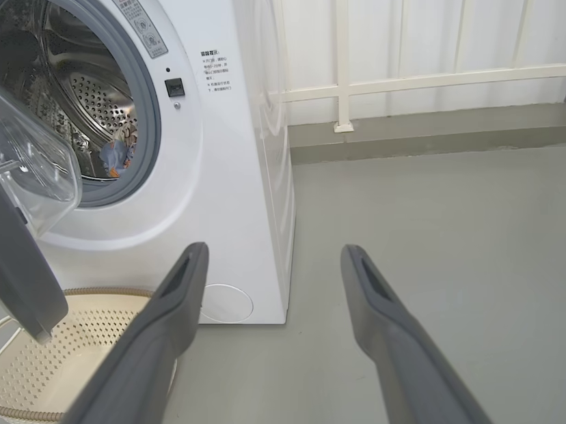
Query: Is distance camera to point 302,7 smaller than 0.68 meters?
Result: no
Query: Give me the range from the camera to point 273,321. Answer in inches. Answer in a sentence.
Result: The camera sees point 273,321 at a depth of 24.4 inches.
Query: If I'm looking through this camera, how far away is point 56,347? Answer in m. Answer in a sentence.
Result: Looking through the camera, point 56,347 is about 0.601 meters away.
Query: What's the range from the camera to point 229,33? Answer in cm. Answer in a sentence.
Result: Point 229,33 sits 35.7 centimeters from the camera.
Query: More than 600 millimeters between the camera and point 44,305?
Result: no
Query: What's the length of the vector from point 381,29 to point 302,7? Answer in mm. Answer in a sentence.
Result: Measured in 3D, the distance from point 381,29 to point 302,7 is 274 millimeters.
